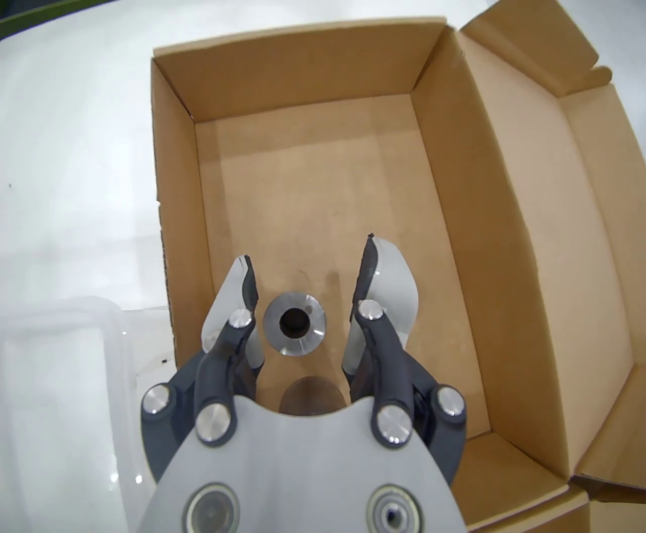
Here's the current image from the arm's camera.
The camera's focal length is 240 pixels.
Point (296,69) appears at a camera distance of 18 cm.
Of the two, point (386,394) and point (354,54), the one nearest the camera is point (386,394).
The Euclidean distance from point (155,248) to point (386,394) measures 21 cm.
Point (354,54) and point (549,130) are 18 cm apart.
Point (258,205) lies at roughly 20 cm from the camera.
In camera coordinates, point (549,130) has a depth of 19 cm.
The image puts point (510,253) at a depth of 15 cm.
